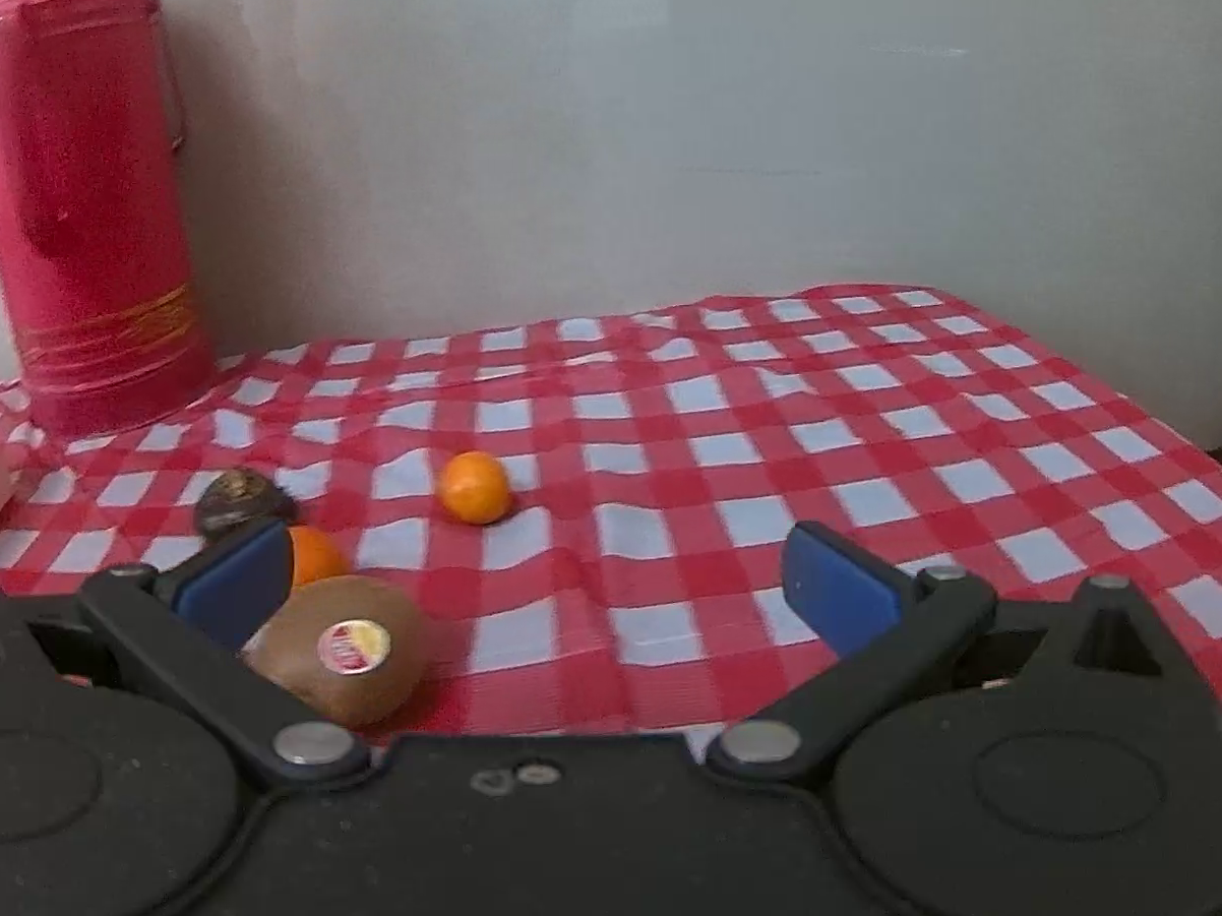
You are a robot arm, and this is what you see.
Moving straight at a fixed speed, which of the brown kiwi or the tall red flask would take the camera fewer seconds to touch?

the brown kiwi

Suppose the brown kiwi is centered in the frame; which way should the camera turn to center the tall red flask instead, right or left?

left

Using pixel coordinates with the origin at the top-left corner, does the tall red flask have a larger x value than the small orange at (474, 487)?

no

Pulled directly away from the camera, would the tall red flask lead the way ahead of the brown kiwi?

yes

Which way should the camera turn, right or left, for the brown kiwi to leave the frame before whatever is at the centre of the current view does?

right

